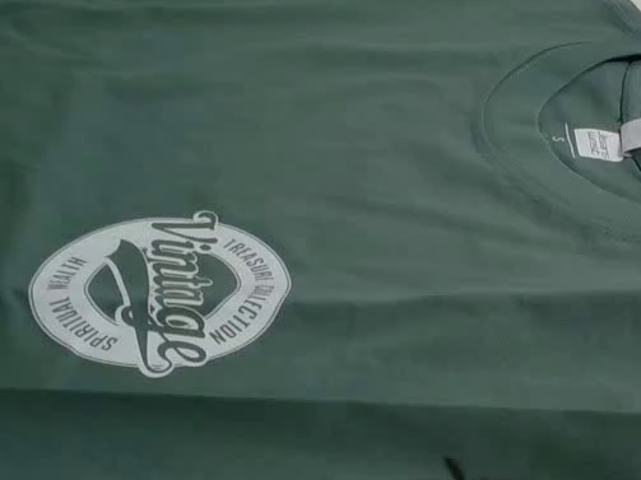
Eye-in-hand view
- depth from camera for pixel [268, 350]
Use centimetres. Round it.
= 38
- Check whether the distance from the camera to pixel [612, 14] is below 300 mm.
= nope
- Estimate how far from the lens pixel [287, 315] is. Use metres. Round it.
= 0.40
